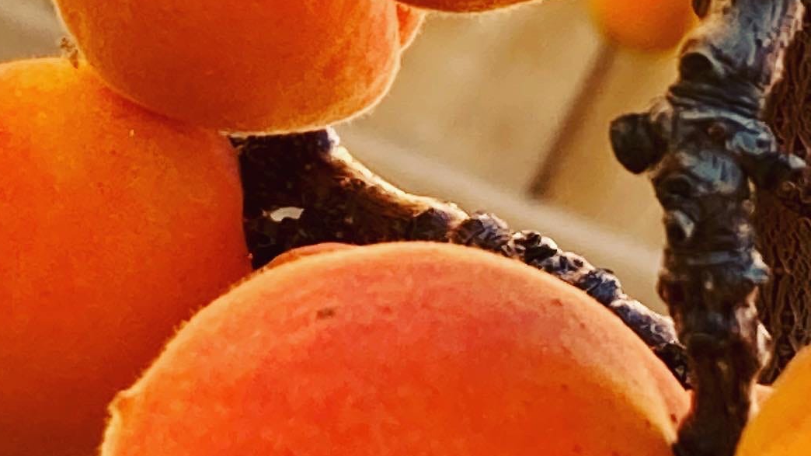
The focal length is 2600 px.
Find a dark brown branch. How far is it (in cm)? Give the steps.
Pixel: (381, 215)
Opposite edges: (242, 168), (674, 332)
Apparent span = √((674 - 242)² + (332 - 168)²) = 462 px
Real span ≈ 5.0 cm
Depth = focal length · real span / apparent span = 2600 · 5.0 / 462 = 28.1 cm
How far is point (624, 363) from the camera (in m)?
0.222
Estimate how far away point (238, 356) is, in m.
0.224
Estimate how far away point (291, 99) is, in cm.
28.3
